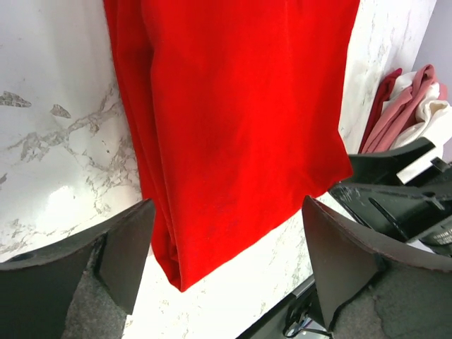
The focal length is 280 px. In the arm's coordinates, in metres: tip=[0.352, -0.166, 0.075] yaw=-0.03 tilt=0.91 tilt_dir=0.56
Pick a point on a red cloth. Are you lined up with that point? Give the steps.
Red cloth: at (231, 82)
Going straight down, the gripper lands at: (185, 185)
Gap right in the image ≈ 0.035 m
Gap up in the image ≈ 0.059 m
Image right, in the arm's axes = (cos(yaw), sin(yaw)) = (cos(-0.03), sin(-0.03)) = (1.000, -0.030)
Image up, in the arm's axes = (-sin(yaw), cos(yaw)) = (0.030, 1.000)
Move = gap right × image right + gap up × image up = 0.035 × (1.000, -0.030) + 0.059 × (0.030, 1.000) = (0.037, 0.058) m
Goal = tip + move = (0.352, -0.166) + (0.037, 0.058) = (0.389, -0.108) m
Length of the move = √(0.037² + 0.058²) = 0.069 m
Lined up (within 0.02 m)? 0.069 ≥ 0.02, so no
